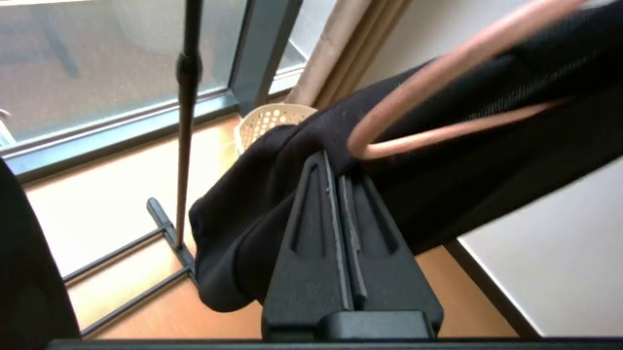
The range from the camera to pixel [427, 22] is 98 centimetres.
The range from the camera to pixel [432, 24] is 97 centimetres.
